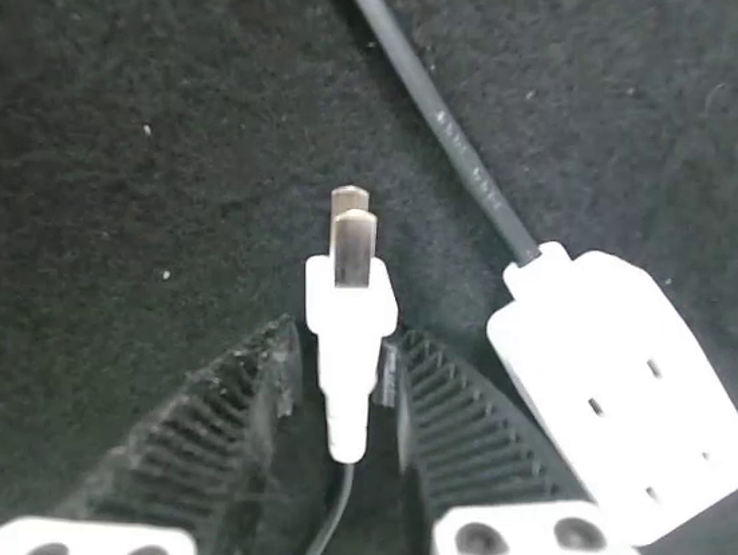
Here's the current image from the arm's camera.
(1) Would you say the point at (493, 510) is behind the white outlet socket @ (626, 397), depth-wise, from the camera's view?
Solution: no
(2) From where the camera is, is the white two-prong plug @ (350, 295) the more distant one compared to the point at (338, 481)?
Solution: no
(3) Guess how far the point at (588, 192) is from the lens. I need it in cm. A rough figure will do.
Solution: 12 cm
(4) Would you say the point at (190, 70) lies more than 30 cm from where the camera is?
Solution: no
(5) What depth would a depth sensor at the camera report for the point at (102, 250) (cm)? A rough figure will do.
Solution: 11 cm
